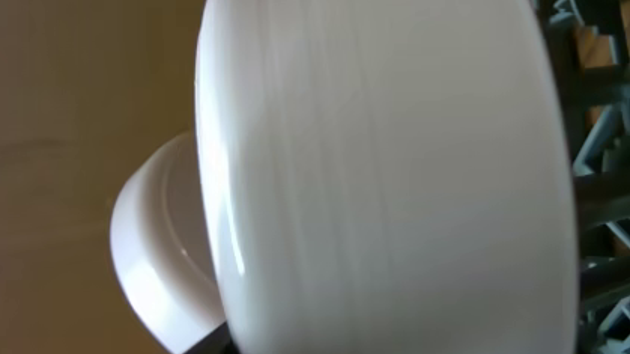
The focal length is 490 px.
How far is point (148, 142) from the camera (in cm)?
53.6
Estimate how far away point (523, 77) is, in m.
0.07
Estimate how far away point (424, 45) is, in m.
0.07
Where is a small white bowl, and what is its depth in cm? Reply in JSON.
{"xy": [384, 158], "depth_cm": 7.2}
